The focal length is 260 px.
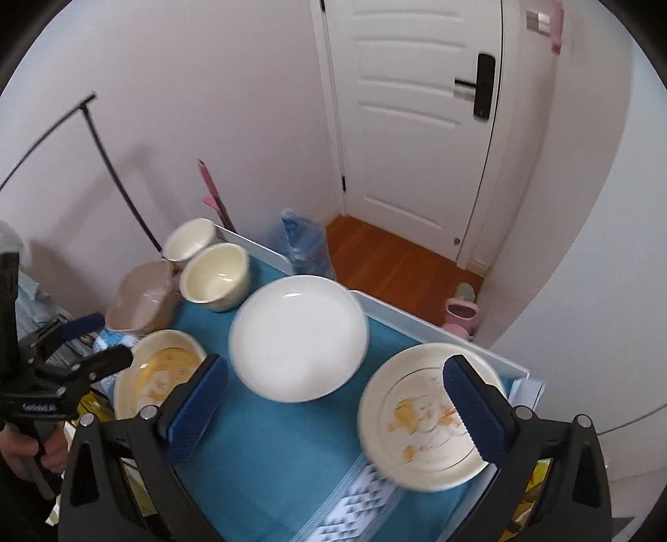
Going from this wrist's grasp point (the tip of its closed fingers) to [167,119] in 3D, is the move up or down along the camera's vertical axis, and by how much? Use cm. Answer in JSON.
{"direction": "up", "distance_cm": 58.2}

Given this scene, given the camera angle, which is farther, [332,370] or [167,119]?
[167,119]

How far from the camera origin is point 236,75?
2.239 ft

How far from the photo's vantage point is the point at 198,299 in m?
0.376

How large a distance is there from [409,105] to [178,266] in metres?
1.130

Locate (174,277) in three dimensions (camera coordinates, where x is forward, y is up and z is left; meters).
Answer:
(0.427, 0.016, 0.302)

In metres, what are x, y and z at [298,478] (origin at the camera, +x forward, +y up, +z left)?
(0.234, -0.225, 0.039)

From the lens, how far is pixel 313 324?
0.352m

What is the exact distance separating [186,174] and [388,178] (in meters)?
1.026

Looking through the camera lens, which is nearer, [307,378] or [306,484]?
[306,484]

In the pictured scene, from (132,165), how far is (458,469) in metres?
1.025

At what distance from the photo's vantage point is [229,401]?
304 mm

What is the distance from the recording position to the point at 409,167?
46.68 inches

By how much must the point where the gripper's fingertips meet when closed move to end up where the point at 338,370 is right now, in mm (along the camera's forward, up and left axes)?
(169, -67, -7)

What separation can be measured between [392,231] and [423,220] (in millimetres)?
253

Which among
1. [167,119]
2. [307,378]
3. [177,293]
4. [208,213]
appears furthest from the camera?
[208,213]

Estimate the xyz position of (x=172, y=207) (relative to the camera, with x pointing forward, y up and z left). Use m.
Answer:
(0.751, 0.278, 0.565)

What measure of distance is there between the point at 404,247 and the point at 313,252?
66.6 cm

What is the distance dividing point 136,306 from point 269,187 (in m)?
0.862

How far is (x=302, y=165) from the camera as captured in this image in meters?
1.217

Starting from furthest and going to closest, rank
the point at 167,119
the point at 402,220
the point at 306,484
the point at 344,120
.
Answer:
the point at 402,220 → the point at 344,120 → the point at 167,119 → the point at 306,484

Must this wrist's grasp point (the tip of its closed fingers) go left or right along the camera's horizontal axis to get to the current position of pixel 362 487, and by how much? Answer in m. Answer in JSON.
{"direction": "right", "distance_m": 0.033}

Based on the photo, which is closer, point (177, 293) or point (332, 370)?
point (332, 370)

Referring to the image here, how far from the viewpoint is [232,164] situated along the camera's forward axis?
0.887m

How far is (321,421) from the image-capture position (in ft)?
0.910

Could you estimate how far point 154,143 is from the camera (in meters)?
0.588

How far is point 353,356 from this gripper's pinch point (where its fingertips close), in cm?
18.3
